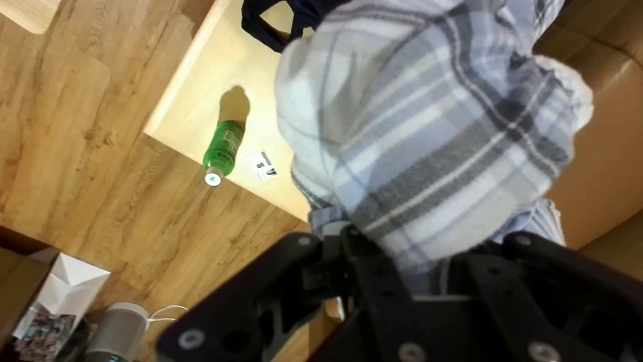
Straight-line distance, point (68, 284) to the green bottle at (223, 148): 1.42 m.
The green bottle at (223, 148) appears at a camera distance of 0.78 m.
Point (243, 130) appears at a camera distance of 0.90 m.
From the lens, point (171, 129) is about 0.89 m away.
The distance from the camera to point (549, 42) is 1.08 m.
